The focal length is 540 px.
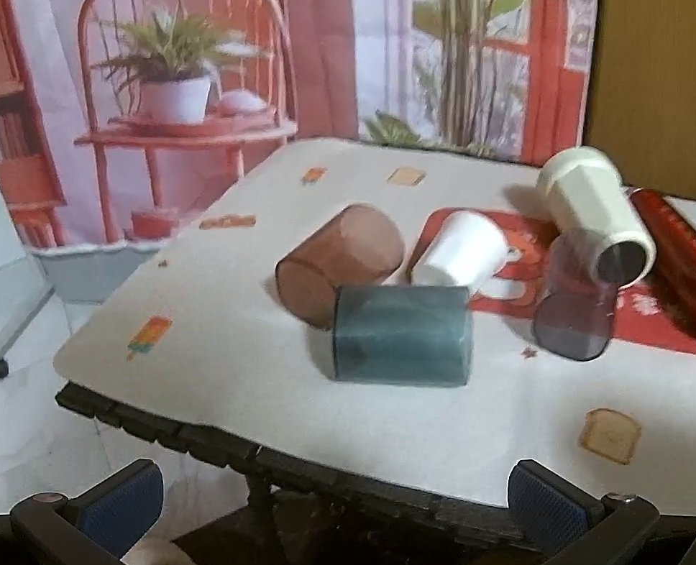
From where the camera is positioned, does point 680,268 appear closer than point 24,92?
Yes

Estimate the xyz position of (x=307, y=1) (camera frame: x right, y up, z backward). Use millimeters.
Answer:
(-60, 447, -769)

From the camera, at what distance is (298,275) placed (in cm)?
39.9

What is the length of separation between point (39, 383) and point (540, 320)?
109.2 cm

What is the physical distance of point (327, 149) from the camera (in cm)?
72.3

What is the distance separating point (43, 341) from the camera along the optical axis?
3.814 feet

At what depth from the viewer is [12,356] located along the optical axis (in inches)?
44.34

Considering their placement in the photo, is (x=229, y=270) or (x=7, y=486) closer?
(x=229, y=270)

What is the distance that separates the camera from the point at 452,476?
0.31 meters

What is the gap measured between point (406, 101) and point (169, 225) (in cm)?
52.9

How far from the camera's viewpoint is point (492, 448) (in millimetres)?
322

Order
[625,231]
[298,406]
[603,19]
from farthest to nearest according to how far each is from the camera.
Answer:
[603,19], [625,231], [298,406]

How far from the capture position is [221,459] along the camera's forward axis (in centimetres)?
33.0

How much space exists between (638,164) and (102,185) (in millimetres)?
990

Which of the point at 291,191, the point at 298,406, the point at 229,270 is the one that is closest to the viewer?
the point at 298,406

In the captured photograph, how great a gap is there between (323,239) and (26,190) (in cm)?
93.7

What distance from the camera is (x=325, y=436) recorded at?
0.34 m

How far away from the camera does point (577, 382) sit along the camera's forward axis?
36.5 cm

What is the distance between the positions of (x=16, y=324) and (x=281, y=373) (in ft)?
3.72

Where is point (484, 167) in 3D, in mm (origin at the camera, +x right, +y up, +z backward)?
(175, 150, -667)

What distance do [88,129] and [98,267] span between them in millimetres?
348

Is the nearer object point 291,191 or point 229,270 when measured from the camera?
point 229,270

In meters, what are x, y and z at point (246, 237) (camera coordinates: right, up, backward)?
(-0.102, 0.046, -0.538)
